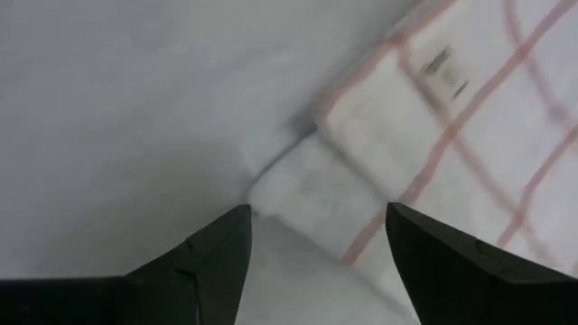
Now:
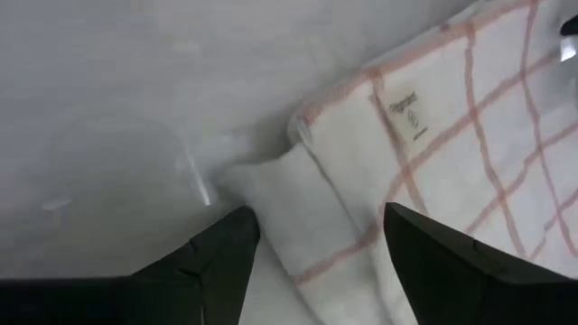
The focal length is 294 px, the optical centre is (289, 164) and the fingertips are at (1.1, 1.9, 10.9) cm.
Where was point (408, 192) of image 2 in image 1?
[457, 153]
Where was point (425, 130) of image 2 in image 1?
[466, 85]
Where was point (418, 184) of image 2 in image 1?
[467, 142]
